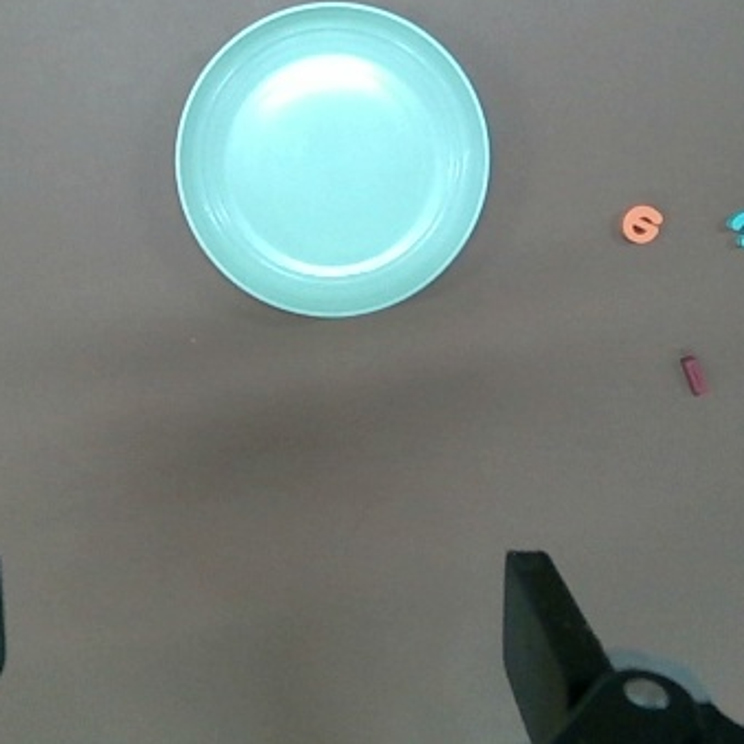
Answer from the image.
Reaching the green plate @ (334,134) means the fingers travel 0.026 meters right, 0.101 meters up and 0.398 meters forward.
